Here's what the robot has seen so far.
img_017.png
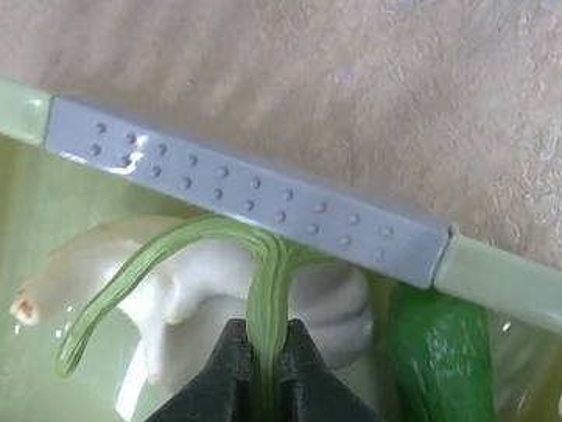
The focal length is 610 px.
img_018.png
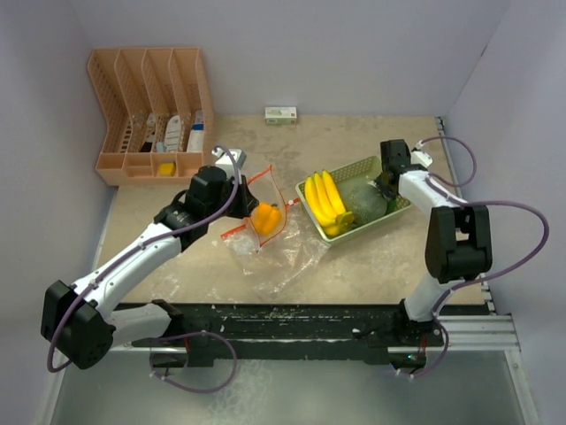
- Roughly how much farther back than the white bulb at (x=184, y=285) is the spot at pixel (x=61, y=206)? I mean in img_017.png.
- 5.1 cm
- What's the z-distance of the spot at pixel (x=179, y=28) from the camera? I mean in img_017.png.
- 19.8 cm
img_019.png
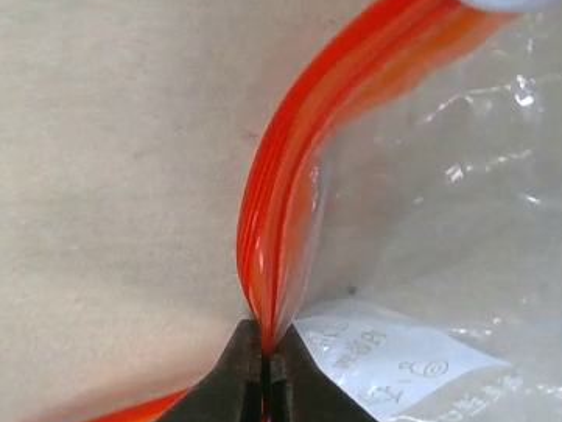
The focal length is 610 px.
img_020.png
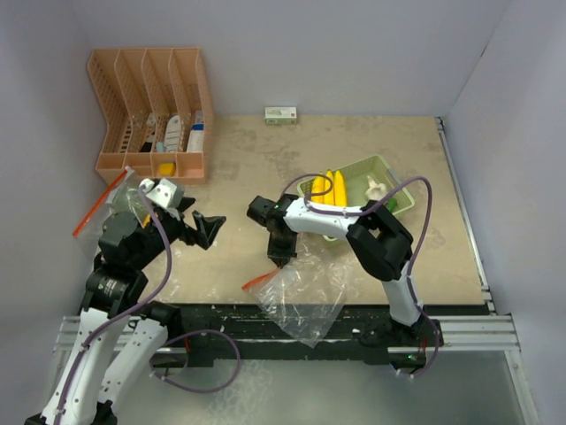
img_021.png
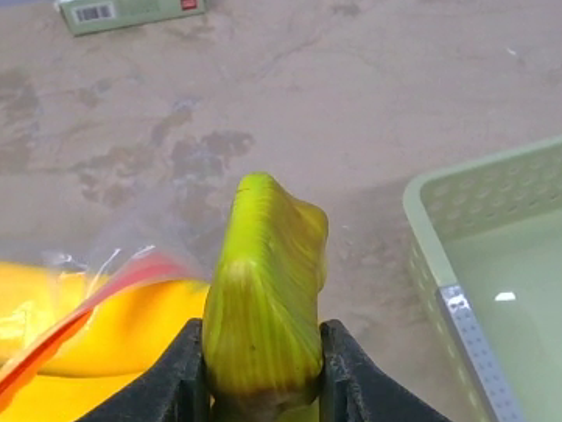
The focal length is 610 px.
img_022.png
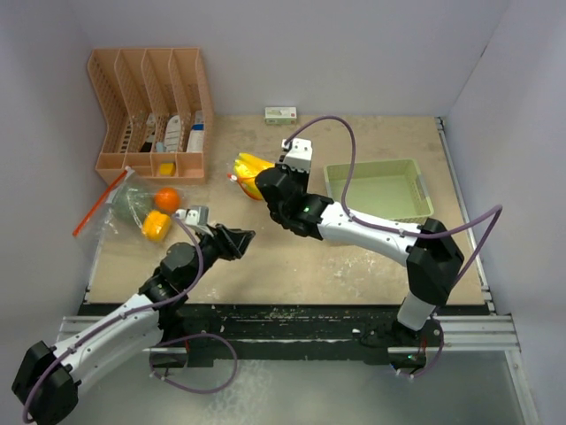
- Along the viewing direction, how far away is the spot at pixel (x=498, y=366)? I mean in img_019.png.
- 16.1 cm
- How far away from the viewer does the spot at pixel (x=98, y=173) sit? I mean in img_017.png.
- 20.6 cm
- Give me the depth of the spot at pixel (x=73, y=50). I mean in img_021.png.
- 50.0 cm
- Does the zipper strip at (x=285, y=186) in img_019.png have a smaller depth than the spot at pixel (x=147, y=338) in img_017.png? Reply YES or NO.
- YES
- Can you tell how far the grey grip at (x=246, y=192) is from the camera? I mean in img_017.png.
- 11.3 cm
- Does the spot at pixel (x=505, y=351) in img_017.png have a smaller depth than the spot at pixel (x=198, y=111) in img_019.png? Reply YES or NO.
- NO
